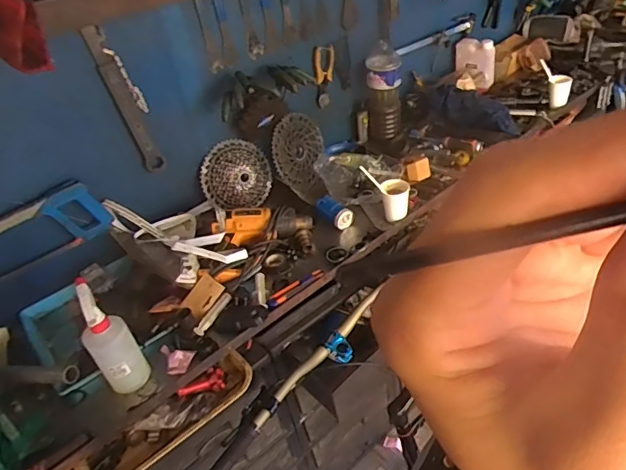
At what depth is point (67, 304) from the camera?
114.5 cm

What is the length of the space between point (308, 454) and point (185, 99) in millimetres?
1006

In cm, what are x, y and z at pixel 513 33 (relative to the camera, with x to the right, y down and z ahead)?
(81.4, -81.4, 192.5)

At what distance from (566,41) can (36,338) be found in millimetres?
2018

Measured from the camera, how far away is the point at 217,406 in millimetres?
993

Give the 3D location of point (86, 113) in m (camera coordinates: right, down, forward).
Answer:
(-0.470, -0.252, 1.062)

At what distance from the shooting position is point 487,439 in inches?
4.57

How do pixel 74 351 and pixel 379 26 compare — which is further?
pixel 379 26

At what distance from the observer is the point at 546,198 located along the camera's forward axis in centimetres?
8.8

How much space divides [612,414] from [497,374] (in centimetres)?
2.8

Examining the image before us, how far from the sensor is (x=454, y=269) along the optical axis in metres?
0.10

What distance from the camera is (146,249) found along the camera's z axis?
112.2 centimetres

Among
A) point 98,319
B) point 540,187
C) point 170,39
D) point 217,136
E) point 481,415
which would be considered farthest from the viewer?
point 217,136

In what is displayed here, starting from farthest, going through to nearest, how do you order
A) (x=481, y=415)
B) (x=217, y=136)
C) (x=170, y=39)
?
(x=217, y=136)
(x=170, y=39)
(x=481, y=415)

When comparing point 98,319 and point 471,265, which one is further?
point 98,319

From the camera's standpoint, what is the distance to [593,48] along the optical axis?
1869 millimetres

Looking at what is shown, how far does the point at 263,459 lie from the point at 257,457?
2.7 centimetres

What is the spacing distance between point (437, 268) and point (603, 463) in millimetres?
51

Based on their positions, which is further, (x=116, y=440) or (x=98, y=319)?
(x=116, y=440)

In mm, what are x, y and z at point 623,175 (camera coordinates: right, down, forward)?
(54, -10, 81)

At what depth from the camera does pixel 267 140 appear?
52.49 inches

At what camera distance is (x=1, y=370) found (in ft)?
2.98

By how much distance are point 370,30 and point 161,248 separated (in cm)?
86.4
